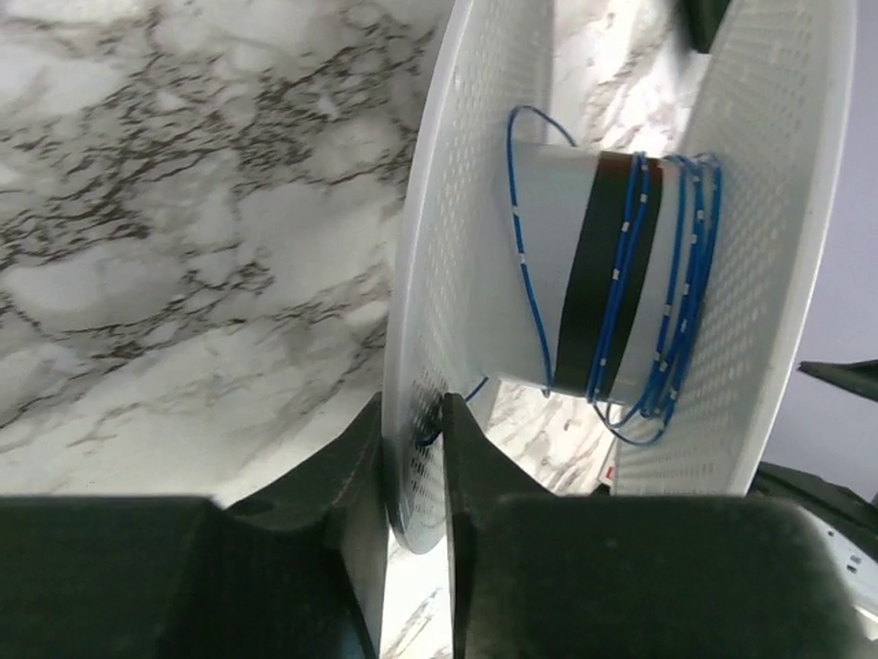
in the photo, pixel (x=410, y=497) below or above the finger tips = Below.
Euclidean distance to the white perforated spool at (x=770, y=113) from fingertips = 116 mm.
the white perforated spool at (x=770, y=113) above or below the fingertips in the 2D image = Above.
